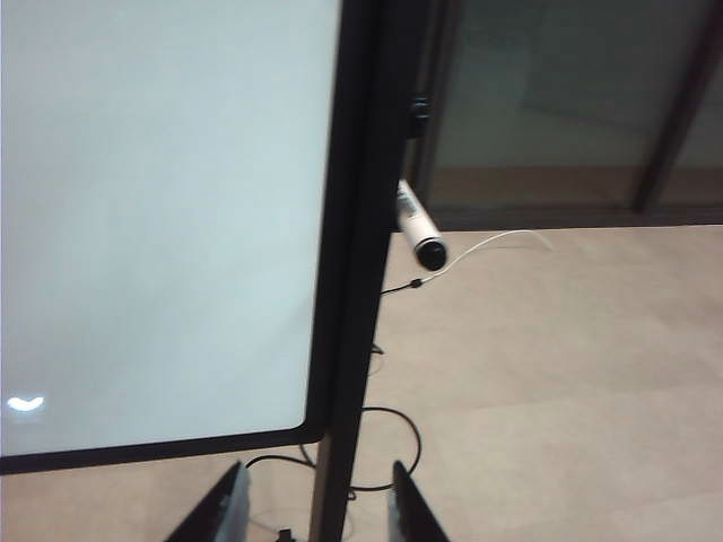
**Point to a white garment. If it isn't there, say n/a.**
n/a

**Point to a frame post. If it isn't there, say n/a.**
(359, 226)

